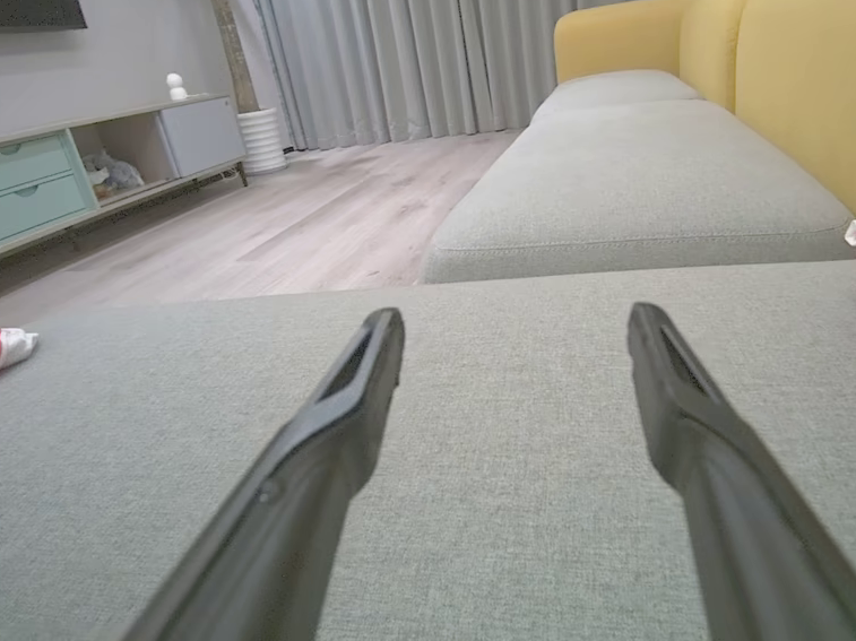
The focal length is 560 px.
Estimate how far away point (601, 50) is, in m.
2.84
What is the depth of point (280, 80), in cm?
399.0
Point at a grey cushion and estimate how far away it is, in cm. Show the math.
Location: (646, 184)
Edge pixels: (465, 197), (810, 176)
Apparent size = sqrt((810 - 465)^2 + (197 - 176)^2) = 346 px
True size ≈ 50.1 cm
Depth = focal length * true size / apparent size = 560 * 50.1 / 346 = 81.1 cm
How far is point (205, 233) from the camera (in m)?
2.29
